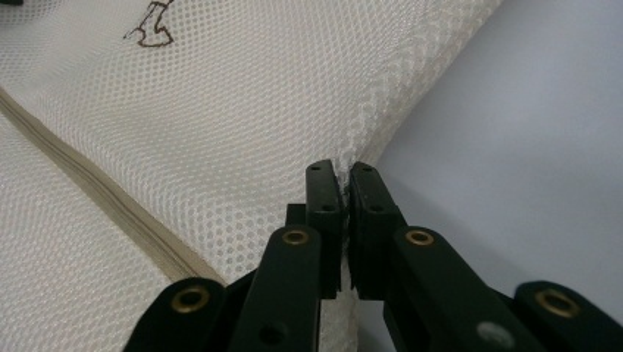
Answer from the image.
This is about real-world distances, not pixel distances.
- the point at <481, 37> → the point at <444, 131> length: 4.5 cm
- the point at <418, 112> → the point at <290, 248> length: 7.9 cm
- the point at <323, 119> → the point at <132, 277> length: 11.4 cm
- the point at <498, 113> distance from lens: 12.4 cm
